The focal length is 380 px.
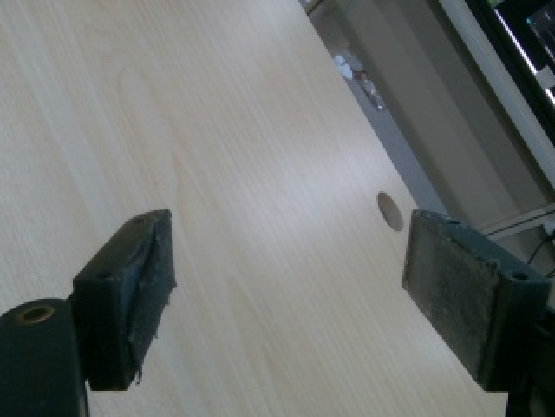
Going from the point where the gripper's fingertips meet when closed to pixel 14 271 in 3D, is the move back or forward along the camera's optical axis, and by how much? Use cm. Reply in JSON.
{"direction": "forward", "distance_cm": 4.7}

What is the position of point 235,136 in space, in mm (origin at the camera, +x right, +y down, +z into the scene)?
(-36, -60, 311)

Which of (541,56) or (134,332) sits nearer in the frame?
(134,332)

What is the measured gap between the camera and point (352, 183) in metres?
0.430

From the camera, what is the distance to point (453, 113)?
1.261 metres

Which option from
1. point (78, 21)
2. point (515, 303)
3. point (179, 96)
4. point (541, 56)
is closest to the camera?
point (515, 303)

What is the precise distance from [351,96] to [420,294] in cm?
48.1

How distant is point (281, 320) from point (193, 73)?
205 mm

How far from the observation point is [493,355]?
0.241 ft

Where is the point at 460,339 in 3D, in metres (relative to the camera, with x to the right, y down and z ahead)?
(0.039, 0.028, 0.082)

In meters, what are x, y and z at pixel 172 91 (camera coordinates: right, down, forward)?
(-0.079, -0.088, 0.279)

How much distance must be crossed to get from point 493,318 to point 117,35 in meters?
0.283

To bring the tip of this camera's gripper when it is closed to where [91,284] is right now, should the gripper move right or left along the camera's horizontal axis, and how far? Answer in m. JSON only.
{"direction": "left", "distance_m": 0.035}

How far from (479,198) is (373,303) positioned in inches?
41.41

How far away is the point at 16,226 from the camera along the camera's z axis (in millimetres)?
167

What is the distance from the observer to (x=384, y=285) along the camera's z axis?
38.7 cm

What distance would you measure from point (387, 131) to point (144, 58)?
2412 millimetres

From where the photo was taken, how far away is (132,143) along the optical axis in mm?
233

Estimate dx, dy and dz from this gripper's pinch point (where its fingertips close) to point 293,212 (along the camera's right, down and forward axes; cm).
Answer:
(1.2, -0.3, 21.4)

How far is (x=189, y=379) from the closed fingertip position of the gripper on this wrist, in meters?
0.129

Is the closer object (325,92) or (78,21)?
(78,21)

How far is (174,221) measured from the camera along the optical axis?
23.2 centimetres

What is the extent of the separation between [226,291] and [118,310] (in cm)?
17.6

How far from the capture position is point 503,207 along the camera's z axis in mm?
1182

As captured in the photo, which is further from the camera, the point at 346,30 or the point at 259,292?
the point at 346,30

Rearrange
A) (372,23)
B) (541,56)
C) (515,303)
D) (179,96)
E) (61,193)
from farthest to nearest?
(372,23) > (541,56) > (179,96) > (61,193) > (515,303)

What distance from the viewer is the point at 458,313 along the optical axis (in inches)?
3.27
